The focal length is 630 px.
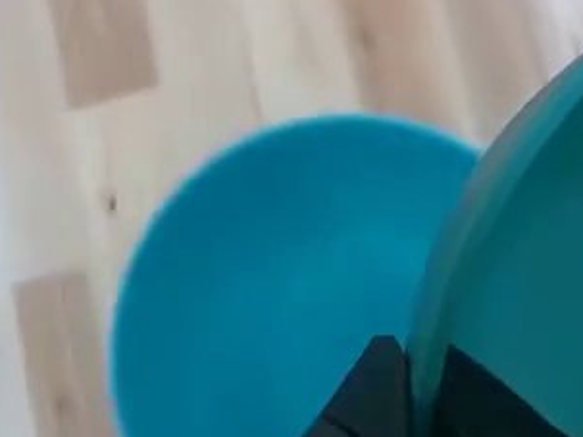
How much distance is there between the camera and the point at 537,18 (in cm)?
26.3

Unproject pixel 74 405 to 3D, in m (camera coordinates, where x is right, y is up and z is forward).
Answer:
(-0.098, -0.084, 0.285)

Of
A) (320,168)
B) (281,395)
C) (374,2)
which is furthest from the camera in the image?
(374,2)

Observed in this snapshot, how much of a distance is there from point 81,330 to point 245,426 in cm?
9.3

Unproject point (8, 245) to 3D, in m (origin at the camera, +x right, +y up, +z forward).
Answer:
(-0.132, -0.013, 0.303)

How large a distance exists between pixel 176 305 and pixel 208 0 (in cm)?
14.6

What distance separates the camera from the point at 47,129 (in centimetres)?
30.7

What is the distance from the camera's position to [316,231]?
9.78 inches

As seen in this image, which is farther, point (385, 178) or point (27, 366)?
point (27, 366)

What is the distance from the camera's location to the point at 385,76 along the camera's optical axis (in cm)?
27.4

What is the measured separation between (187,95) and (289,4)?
0.203ft

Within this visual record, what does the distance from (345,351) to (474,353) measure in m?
0.152

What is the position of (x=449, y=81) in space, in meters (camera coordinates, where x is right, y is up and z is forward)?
(0.068, 0.058, 0.268)

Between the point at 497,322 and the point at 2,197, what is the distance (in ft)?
0.872

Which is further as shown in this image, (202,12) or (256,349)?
(202,12)

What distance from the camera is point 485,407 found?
0.073 m

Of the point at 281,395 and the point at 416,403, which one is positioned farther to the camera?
the point at 281,395

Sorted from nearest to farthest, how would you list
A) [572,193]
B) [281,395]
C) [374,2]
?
1. [572,193]
2. [281,395]
3. [374,2]

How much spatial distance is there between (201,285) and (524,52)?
165mm

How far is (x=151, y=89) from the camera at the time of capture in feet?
0.978

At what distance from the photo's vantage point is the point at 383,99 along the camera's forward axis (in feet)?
0.895

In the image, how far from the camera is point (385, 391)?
0.079m

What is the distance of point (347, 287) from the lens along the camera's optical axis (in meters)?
0.254
